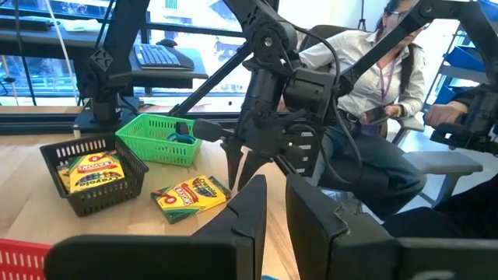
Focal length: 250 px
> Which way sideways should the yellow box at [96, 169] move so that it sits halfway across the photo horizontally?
right
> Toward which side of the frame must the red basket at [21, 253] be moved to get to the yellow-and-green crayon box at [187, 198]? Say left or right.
right
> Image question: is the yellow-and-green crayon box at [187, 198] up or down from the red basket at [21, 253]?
up
